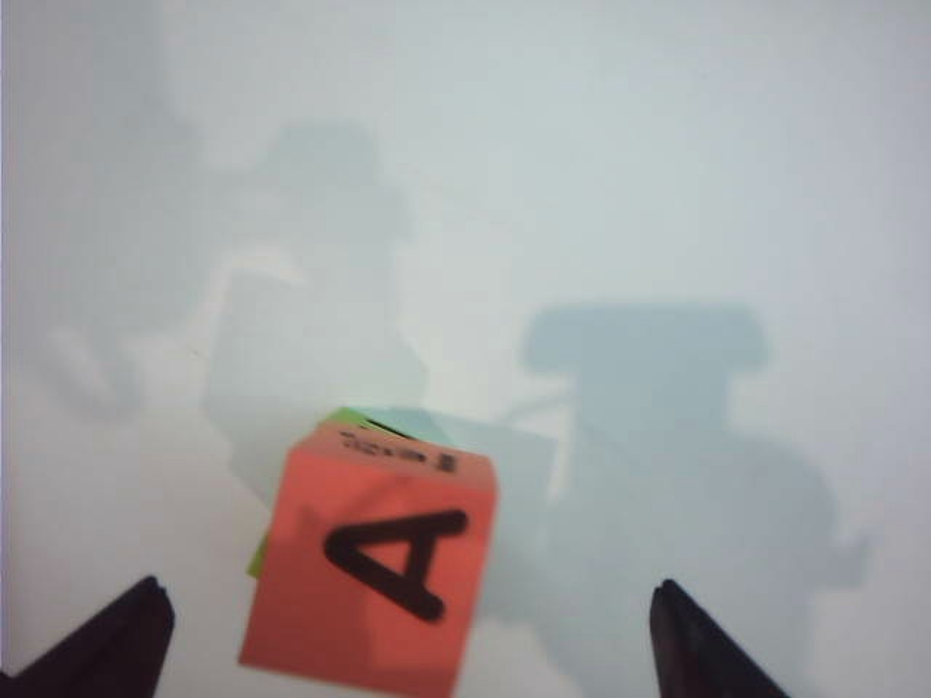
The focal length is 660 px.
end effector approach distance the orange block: 4 centimetres.
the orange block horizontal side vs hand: Left.
